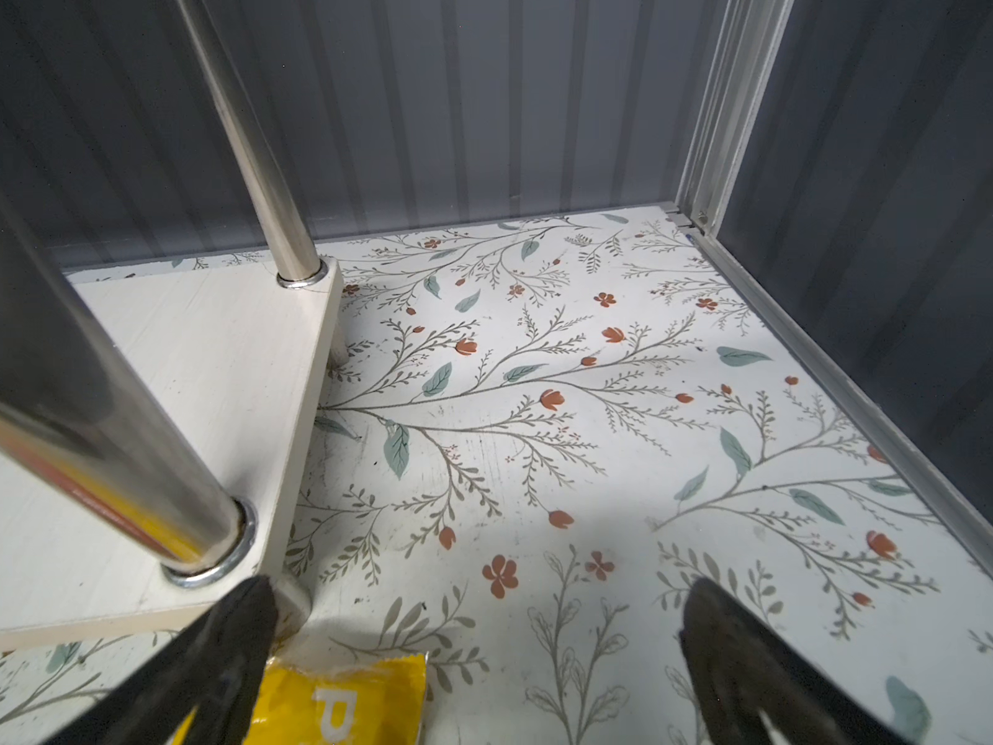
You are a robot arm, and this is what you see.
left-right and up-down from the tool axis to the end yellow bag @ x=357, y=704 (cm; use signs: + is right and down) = [-4.4, 7.7]
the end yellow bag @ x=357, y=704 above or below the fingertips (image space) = below
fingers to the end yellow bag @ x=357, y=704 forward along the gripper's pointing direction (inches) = 0.7
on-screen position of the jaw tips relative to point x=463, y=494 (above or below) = below
